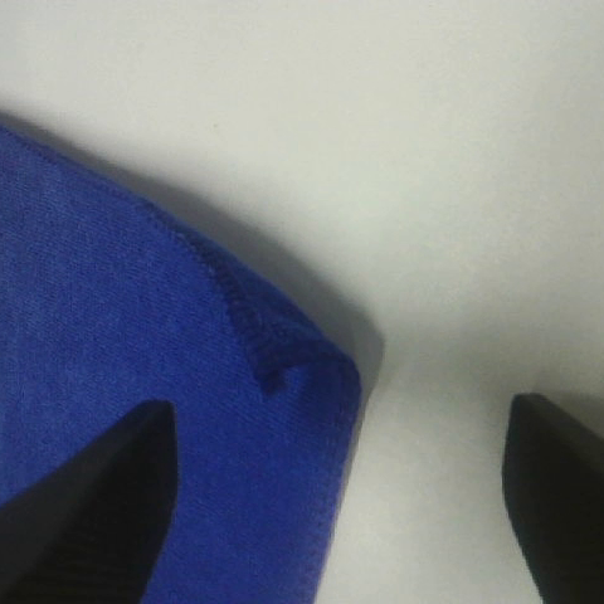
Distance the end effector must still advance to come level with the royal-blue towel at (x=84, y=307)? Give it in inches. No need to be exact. 3
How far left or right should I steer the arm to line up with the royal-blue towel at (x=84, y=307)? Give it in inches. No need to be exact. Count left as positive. 3
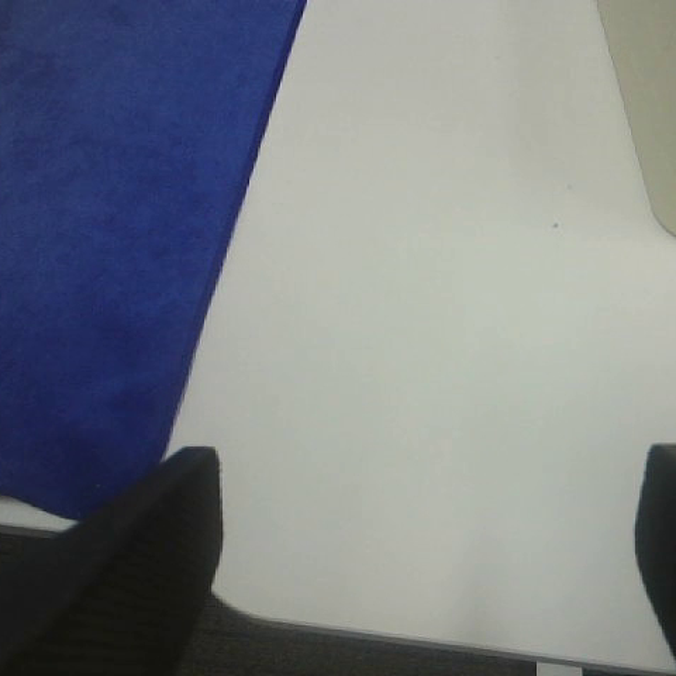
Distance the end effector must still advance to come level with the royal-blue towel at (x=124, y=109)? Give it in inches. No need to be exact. 14
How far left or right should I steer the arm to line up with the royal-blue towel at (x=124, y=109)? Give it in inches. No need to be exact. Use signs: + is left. 7
